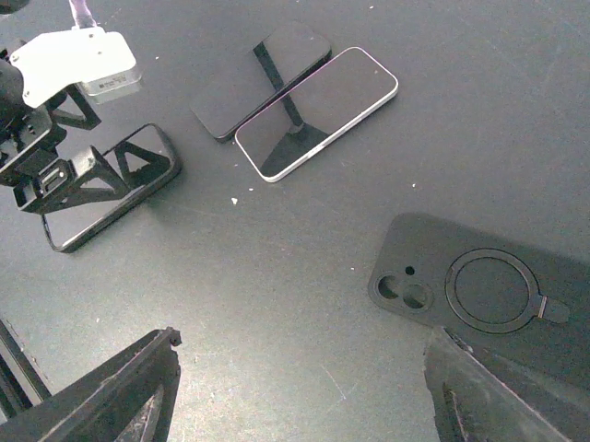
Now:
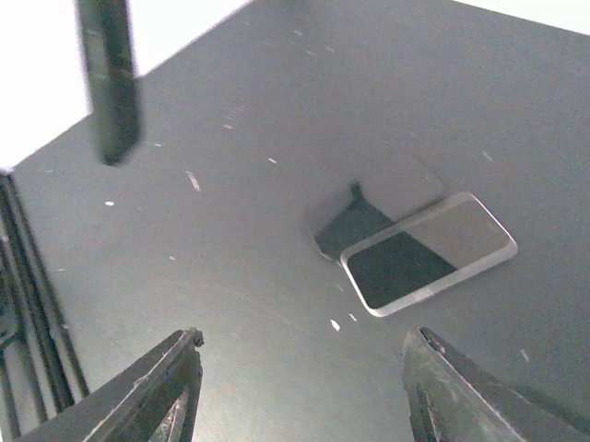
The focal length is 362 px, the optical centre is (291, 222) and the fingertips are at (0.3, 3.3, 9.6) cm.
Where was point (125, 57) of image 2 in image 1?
out of view
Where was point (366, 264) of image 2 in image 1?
[258, 135]
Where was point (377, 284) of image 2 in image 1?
[271, 151]
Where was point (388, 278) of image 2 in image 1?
[282, 143]
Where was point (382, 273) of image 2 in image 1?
[275, 140]
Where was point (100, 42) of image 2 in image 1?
out of view
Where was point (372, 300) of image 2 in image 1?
[268, 169]
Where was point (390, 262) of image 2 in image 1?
[282, 128]
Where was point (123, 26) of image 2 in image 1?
out of view
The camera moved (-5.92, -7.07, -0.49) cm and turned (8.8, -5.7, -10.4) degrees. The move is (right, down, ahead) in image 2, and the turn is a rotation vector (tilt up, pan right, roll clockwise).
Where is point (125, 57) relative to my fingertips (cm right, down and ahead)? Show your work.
Same point in image 1: out of view, so can't triangulate
Depth by eye ≈ 17.8 cm
Right of the camera = (x − centre x) × depth ÷ focal length = (125 − 291) × 17.8 ÷ 362 = -8.2 cm
Down from the camera = (y − centre y) × depth ÷ focal length = (57 − 222) × 17.8 ÷ 362 = -8.1 cm
Offset = (right, down, depth) − fingertips = (-8.2, -8.1, 17.8) − (0.3, 3.3, 9.6) = (-8.5, -11.4, 8.2) cm
Between the fingers? no
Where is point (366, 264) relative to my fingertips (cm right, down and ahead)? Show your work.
Same point in image 1: (258, 135)
Lens distortion: small
Without the rotation = (258, 135) rotated by (-8.8, 5.7, 10.4) degrees = (305, 191)
Shift in y = 191 − 264 = -73 px
Pixels from centre = 191 − 222 = -31 px
Depth = (focal length × move down − pixels from centre × move ahead) ÷ shift = (362 × (-7.07) − (-31) × (-0.49)) ÷ (-73) = (-2559.34 − 15.19) ÷ (-73) = -2574.53 ÷ (-73) = 35.3 cm
Right of the camera = (x − centre x) × depth ÷ focal length = (366 − 291) × 35.3 ÷ 362 = 7.3 cm
Down from the camera = (y − centre y) × depth ÷ focal length = (264 − 222) × 35.3 ÷ 362 = 4.1 cm
Offset = (right, down, depth) − fingertips = (7.3, 4.1, 35.3) − (0.3, 3.3, 9.6) = (7.0, 0.8, 25.7) cm
Between the fingers? no
